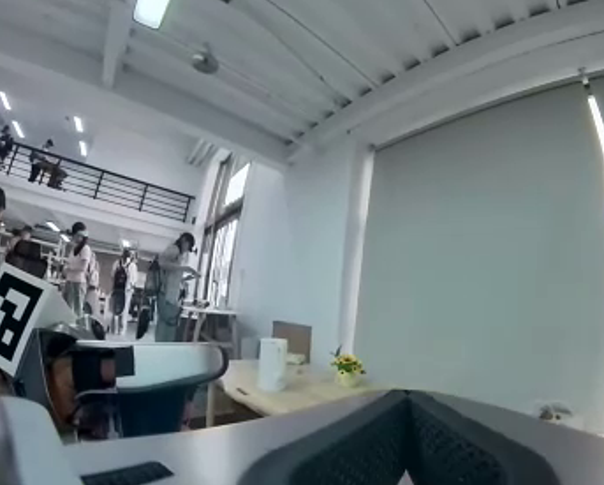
Query: Please report the distance between the lens and point 212,330.
(A) 336 cm
(B) 212 cm
(C) 134 cm
Result: (A)
Query: What's the range from the camera to point 198,52?
(A) 163 cm
(B) 303 cm
(C) 563 cm
(D) 1046 cm
Result: (A)
Query: Would you say point 273,37 lies more than 400 cm from where the camera is?
(A) No
(B) Yes
Result: (A)
Query: What's the camera depth reading for point 263,228?
(A) 642 cm
(B) 344 cm
(C) 185 cm
Result: (B)
